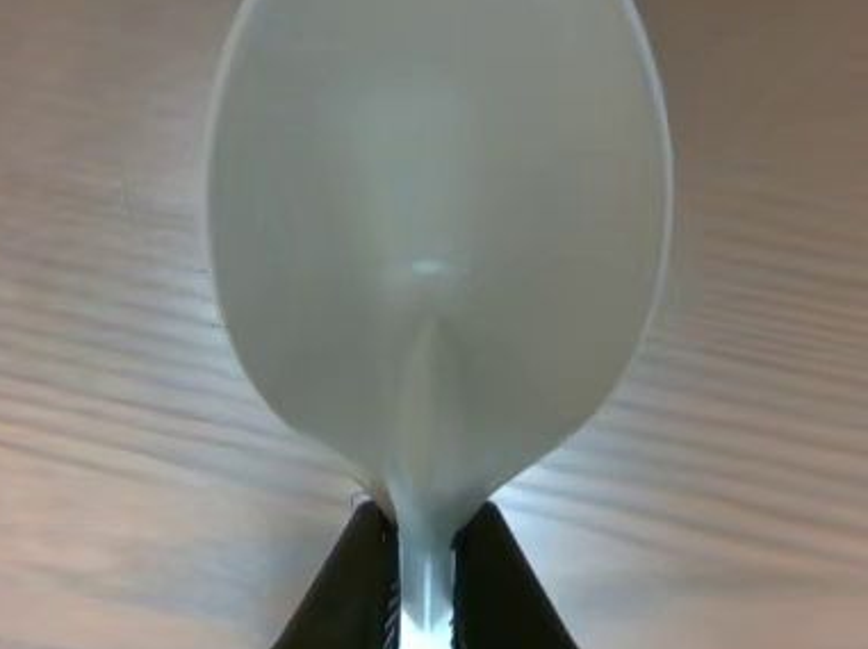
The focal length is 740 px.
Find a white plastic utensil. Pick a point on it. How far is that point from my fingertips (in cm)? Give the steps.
Where the fingertips would meet: at (410, 540), depth ~ 9.5 cm
White plastic utensil: at (440, 174), depth ~ 14.0 cm
Forward = object depth - fingertip depth = 14.0 - 9.5 = 4.5 cm
Right of the fingertips ~ 0.5 cm
Down from the fingertips ~ -5.3 cm
Distance = sqrt(forward**2 + right**2 + down**2) = sqrt(4.5**2 + 0.5**2 + (-5.3)**2) = 7.0 cm
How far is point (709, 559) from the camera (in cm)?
19.8
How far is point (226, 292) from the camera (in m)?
0.159
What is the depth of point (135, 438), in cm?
17.8
